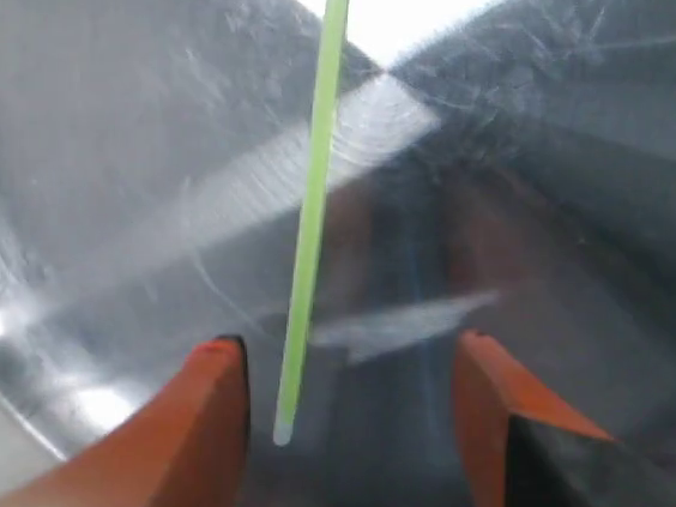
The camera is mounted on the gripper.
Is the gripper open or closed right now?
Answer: The gripper is open, with a wide gap between its fingers.
Range to the spot at (561,138)? Roughly is fine. Reply in plain English.
Answer: It's roughly 0.13 m from the lens.
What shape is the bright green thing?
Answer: It is long, thin and nearly straight.
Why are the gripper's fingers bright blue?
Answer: They're orange and black, not blue.
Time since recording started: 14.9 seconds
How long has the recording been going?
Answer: The recording has been going for 14.9 seconds.
Depth to the point at (313,116), please. Roughly is fine. Reply in plain English.
Answer: Maybe 0.14 m.
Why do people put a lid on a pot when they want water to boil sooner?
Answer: The lid traps heat and steam, so the water warms up faster.
depth from camera for the point at (572,355)
Roughly is fine. Reply in plain English.
Answer: I'd say 0.15 m.
